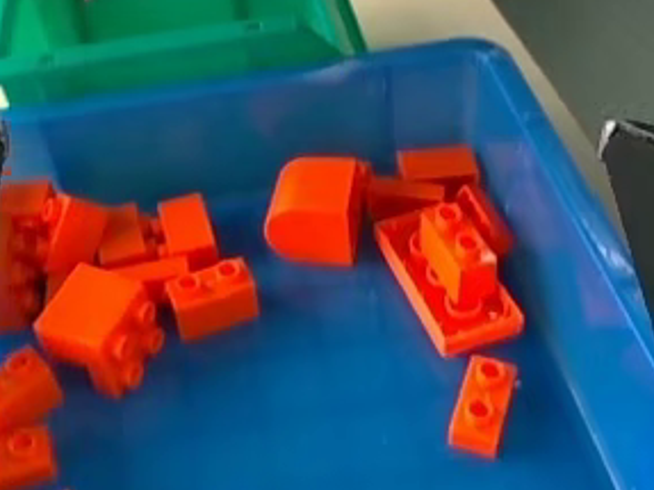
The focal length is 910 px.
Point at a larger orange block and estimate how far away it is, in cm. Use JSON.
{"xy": [313, 222], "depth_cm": 32.9}
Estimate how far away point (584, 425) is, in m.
0.278
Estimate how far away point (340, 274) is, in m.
0.339
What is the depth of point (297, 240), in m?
0.337
